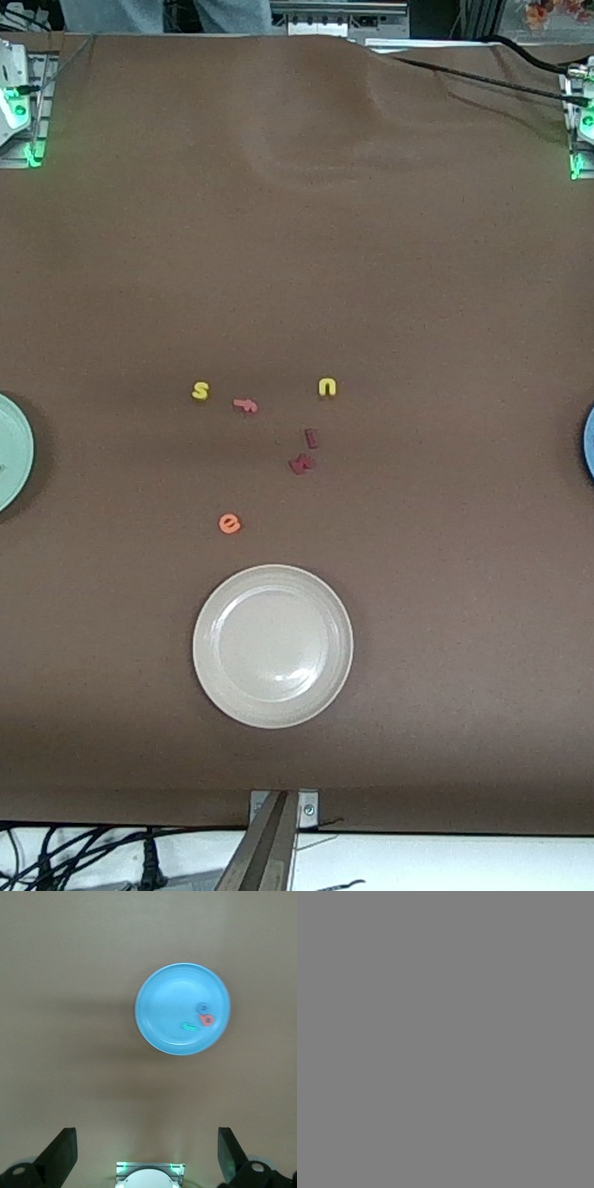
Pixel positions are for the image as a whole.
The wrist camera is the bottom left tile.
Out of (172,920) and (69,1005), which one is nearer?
(172,920)

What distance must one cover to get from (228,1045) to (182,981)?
18.8 centimetres

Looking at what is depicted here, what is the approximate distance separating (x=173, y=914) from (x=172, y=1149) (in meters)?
0.575

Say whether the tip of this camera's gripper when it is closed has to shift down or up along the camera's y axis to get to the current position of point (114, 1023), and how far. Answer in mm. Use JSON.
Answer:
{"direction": "up", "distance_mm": 99}

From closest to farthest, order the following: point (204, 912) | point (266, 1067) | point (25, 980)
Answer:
point (204, 912) → point (25, 980) → point (266, 1067)

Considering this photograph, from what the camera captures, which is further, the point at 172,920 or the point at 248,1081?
the point at 248,1081

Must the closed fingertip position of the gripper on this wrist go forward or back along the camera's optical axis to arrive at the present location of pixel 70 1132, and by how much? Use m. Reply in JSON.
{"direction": "back", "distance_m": 0.020}

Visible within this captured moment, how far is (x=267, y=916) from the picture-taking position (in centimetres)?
46.5

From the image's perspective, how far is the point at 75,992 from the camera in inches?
20.06

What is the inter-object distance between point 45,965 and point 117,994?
15.1cm

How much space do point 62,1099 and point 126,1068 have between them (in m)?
0.175

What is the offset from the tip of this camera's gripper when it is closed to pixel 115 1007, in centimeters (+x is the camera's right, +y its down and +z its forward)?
(-7.0, -13.2, 35.7)

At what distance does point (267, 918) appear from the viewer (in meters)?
0.466

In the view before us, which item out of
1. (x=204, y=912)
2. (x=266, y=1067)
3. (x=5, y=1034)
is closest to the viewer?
(x=204, y=912)

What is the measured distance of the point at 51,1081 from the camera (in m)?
0.575

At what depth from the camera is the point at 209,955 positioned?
1.604 ft

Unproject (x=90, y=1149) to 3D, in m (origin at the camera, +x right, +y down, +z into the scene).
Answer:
(-0.155, 0.293, 0.643)

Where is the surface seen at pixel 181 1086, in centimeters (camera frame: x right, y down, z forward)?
(8.2, 11.5, 58.6)

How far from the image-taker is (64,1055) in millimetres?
555

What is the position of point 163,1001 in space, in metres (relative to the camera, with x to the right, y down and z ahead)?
(0.033, -0.081, 0.512)

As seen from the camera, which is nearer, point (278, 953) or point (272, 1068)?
point (278, 953)

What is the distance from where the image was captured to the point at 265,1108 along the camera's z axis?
613 millimetres

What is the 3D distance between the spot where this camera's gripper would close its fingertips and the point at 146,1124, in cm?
48.2

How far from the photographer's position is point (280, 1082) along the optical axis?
1.934 feet

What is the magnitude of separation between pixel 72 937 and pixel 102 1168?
59.1 cm

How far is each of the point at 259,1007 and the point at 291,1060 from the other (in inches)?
6.66

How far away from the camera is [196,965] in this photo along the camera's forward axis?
18.56 inches
